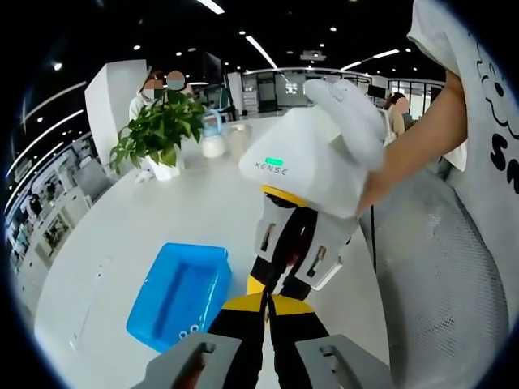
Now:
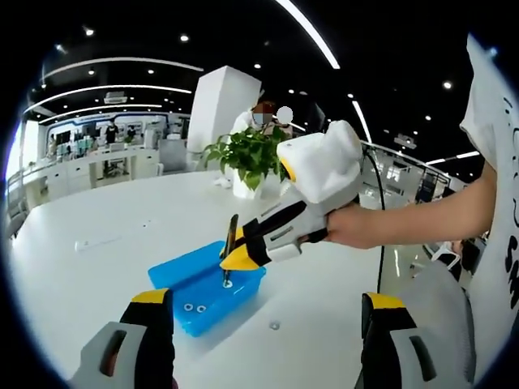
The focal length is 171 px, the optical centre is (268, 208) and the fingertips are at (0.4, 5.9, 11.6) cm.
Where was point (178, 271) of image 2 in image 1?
[150, 306]
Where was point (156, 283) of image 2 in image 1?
[141, 335]
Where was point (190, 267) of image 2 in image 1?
[157, 293]
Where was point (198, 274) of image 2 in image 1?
[167, 295]
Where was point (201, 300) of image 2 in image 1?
[189, 319]
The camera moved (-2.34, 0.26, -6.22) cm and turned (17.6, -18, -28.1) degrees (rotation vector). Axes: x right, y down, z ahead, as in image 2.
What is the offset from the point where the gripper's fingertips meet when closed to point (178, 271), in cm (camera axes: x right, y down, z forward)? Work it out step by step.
Same point in image 1: (150, 306)
Lens distortion: too large to triangulate
Estimated depth ≈ 26.0 cm
Right of the camera ≈ -16.0 cm
Down from the camera ≈ 11.1 cm
Offset = (right, down, depth) - fingertips = (-16.0, 11.1, 26.0) - (0.4, 5.9, 11.6) = (-16.4, 5.2, 14.4) cm
Between the fingers? no
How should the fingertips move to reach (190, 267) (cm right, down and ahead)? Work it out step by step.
Same point in image 1: (157, 293)
Lens distortion: too large to triangulate
Estimated depth ≈ 28.3 cm
Right of the camera ≈ -14.5 cm
Down from the camera ≈ 11.1 cm
Offset = (right, down, depth) - fingertips = (-14.5, 11.1, 28.3) - (0.4, 5.9, 11.6) = (-14.9, 5.2, 16.7) cm
Between the fingers? no
